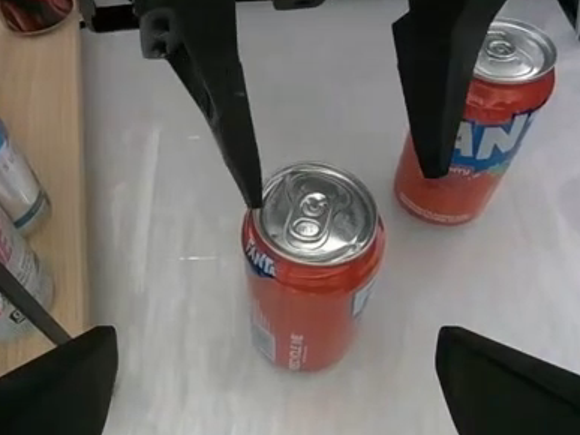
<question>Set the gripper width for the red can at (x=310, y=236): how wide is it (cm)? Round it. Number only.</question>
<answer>6</answer>
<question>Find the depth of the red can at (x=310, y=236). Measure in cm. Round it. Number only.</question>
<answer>20</answer>
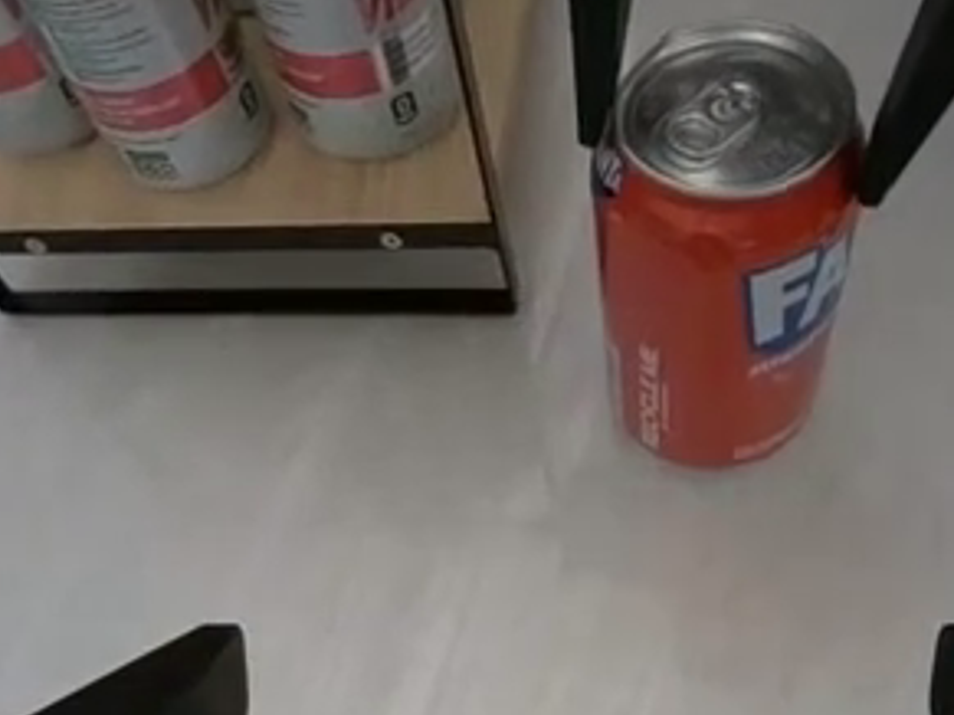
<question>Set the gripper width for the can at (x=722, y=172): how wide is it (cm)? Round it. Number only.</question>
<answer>6</answer>
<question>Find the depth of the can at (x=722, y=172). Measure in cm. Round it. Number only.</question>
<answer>23</answer>
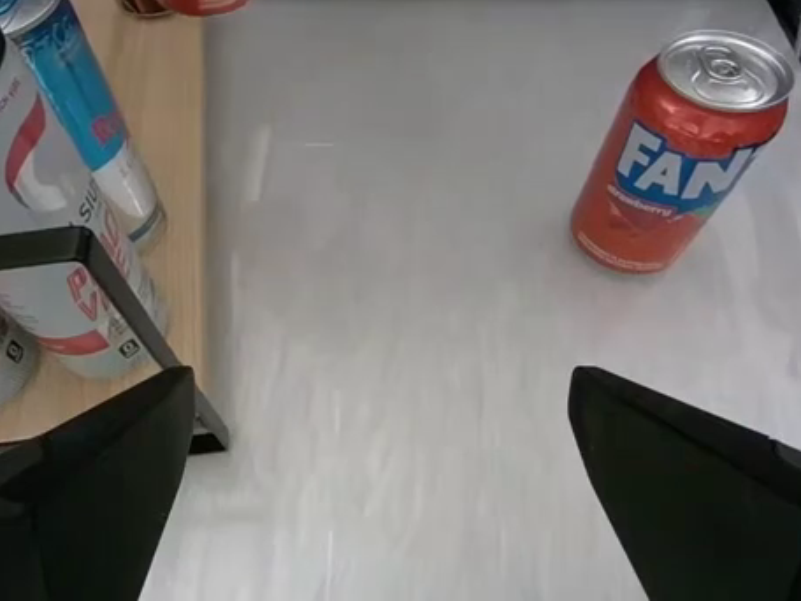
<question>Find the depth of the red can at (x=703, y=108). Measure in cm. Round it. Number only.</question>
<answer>24</answer>
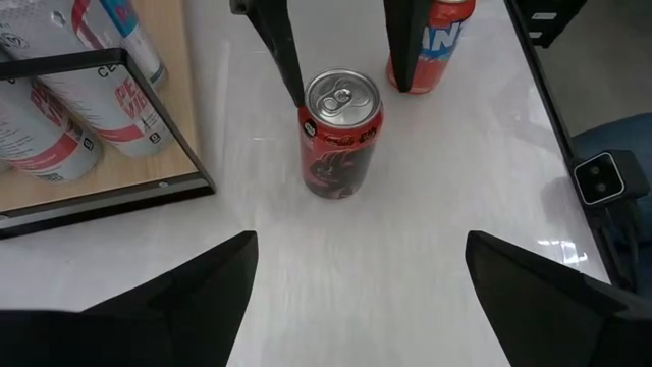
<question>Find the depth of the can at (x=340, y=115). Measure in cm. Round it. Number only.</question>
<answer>23</answer>
